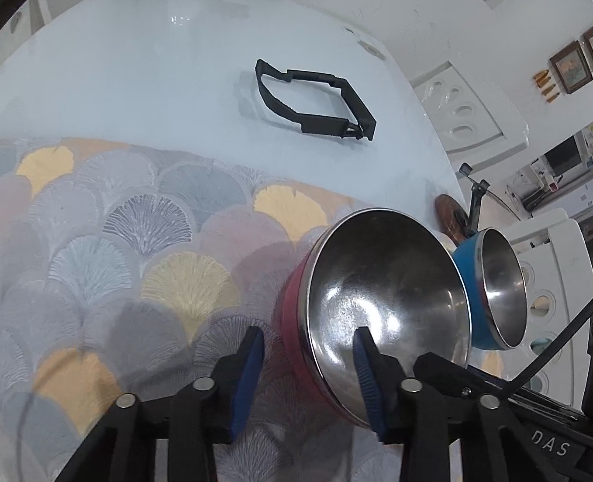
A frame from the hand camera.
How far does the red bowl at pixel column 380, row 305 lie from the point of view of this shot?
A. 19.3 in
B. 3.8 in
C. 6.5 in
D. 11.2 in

C

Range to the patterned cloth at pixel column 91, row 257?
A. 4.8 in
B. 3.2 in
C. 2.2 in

A

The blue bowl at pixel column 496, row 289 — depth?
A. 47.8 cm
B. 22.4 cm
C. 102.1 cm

B

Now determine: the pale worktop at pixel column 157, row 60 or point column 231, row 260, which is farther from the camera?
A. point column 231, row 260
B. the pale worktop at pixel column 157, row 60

B

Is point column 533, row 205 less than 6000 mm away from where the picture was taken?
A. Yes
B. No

A

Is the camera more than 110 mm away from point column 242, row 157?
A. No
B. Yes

B

